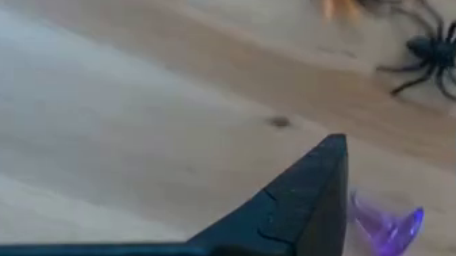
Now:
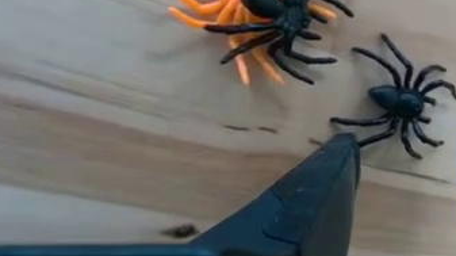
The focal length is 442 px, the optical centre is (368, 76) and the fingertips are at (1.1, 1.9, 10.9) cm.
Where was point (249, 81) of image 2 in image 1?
[333, 14]
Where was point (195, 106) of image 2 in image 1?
[294, 29]
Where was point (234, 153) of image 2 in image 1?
[321, 69]
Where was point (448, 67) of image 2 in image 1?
out of view
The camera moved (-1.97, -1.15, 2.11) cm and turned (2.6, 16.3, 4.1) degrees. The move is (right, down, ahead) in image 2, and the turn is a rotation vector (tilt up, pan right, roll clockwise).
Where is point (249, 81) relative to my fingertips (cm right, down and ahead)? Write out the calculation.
Same point in image 1: (333, 14)
Lens distortion: small
Corrected for the turn = (333, 14) rotated by (-2.6, -16.3, -4.1) degrees = (196, 38)
Parallax in x = 196 - 249 = -53 px
Pixels from centre = 196 - 368 = -172 px
Depth = (focal length * move right - pixels from centre * move ahead) / parallax = (442 * (-1.97) - (-172) * 2.11) / (-53) = (-870.74 - (-362.92)) / (-53) = -507.82 / (-53) = 9.6 cm
Right of the camera = (x - centre x) * depth / focal length = (249 - 368) * 9.6 / 442 = -2.6 cm
Down from the camera = (y - centre y) * depth / focal length = (81 - 76) * 9.6 / 442 = 0.1 cm
From the fingertips = (right, down, depth) - fingertips = (-2.6, 0.1, 9.6) - (1.1, 1.9, 10.9) = (-3.7, -1.8, -1.3) cm
Between the fingers? no
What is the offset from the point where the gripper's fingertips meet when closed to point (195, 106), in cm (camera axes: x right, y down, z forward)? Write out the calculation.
Same point in image 1: (294, 29)
Lens distortion: small
Corrected for the turn = (294, 29) rotated by (-2.6, -16.3, -4.1) degrees = (152, 56)
Parallax in y = 56 - 106 = -50 px
Pixels from centre = 56 - 76 = -20 px
Depth = (focal length * move down - pixels from centre * move ahead) / parallax = (442 * (-1.15) - (-20) * 2.11) / (-50) = (-508.3 - (-42.2)) / (-50) = -466.1 / (-50) = 9.3 cm
Right of the camera = (x - centre x) * depth / focal length = (195 - 368) * 9.3 / 442 = -3.6 cm
Down from the camera = (y - centre y) * depth / focal length = (106 - 76) * 9.3 / 442 = 0.6 cm
From the fingertips = (right, down, depth) - fingertips = (-3.6, 0.6, 9.3) - (1.1, 1.9, 10.9) = (-4.7, -1.3, -1.6) cm
Between the fingers? maybe
